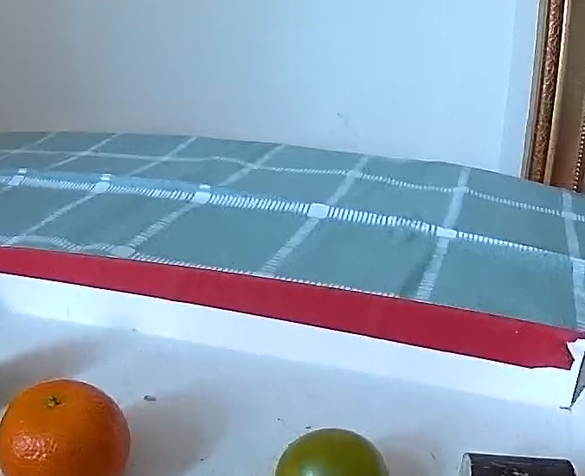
A straight line from the surface at x=404, y=256 to the surface at x=183, y=101 would be 21.1 inches long.
The surface at x=417, y=204 sits deeper in the scene than the surface at x=75, y=313, by 7.0 inches.
When the surface at x=92, y=213 and the surface at x=281, y=296 are compared by camera distance, the farther is the surface at x=92, y=213.
The z-distance from the camera to the surface at x=540, y=53 is 27.3 inches.
The distance of the surface at x=417, y=204 from the surface at x=75, y=313 is about 10.6 inches.
Straight-line distance, the surface at x=92, y=213 to the surface at x=540, y=53: 20.9 inches.
The surface at x=404, y=256 is at a depth of 15.3 inches.
